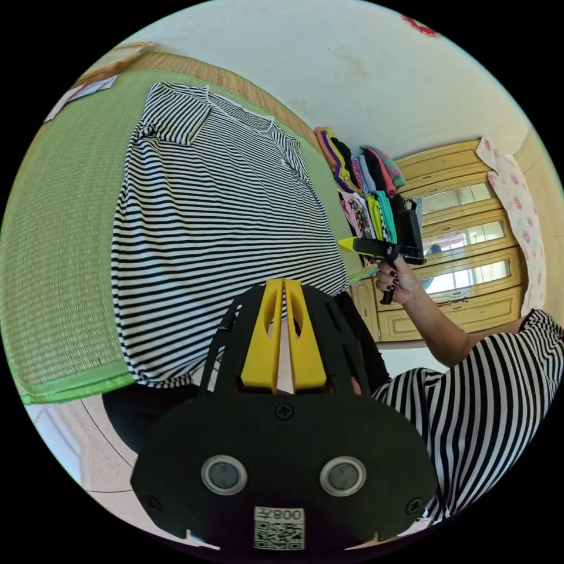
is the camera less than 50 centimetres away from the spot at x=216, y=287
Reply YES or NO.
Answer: YES
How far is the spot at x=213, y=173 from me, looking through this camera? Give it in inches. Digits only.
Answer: 9.7
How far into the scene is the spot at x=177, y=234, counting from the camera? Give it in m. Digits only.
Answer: 0.188
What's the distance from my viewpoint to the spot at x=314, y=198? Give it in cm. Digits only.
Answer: 52.8
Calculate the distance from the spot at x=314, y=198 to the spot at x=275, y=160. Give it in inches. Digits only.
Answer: 7.6
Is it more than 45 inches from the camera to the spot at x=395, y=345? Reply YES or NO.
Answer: YES
